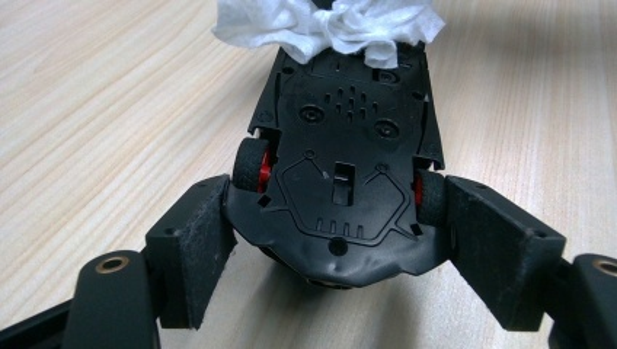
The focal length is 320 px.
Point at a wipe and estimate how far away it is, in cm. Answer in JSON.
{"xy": [328, 23], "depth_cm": 11.4}
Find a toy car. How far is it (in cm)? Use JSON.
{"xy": [342, 166], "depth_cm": 9.0}
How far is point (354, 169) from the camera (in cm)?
8.8
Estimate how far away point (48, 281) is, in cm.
12.2
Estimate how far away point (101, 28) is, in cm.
22.2
